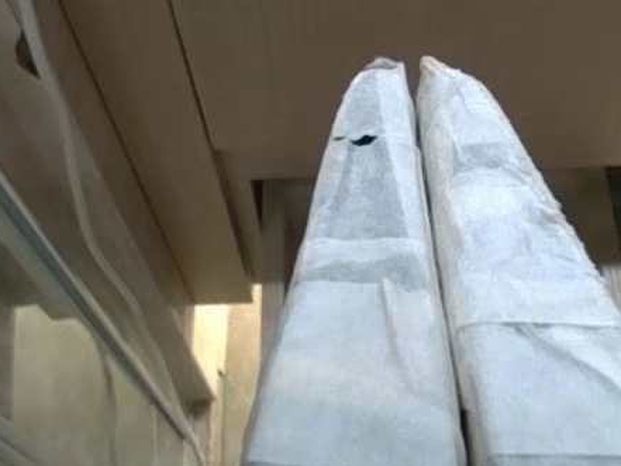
Check whether the point at (211,278) lies at a greater depth than the point at (287,135).
yes
The point at (285,121): more than 40 cm from the lens or not?
yes
How much distance separates the camera from the point at (186,228), in cm?
73.3 cm
how far away is the point at (31,247) from the camera in this shot
In cm, please.
53.8 cm
How far does the point at (287,26) lie from the point of view of this shot, in cm?
49.5 cm
Judging from the image, how far is the point at (186,228) from the point at (287,135), in cm?
16.1 cm
Work out how far the point at (45,465) is from the camera's viewpoint. In cm, please.
53.5 cm
